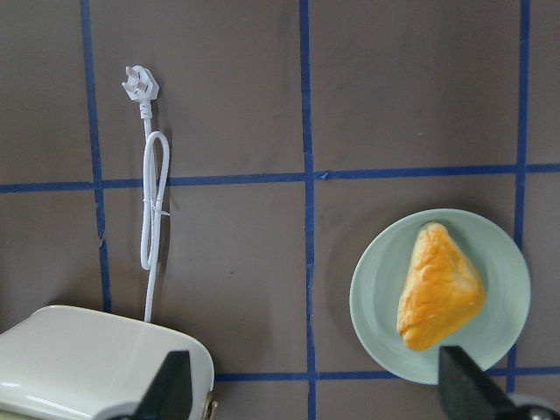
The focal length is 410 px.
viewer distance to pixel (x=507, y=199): 18.1 inches
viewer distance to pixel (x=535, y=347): 19.0 inches
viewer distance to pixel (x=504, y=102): 17.6 inches
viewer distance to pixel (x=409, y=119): 17.8 inches
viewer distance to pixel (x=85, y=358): 14.9 inches
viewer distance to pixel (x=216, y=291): 19.1 inches
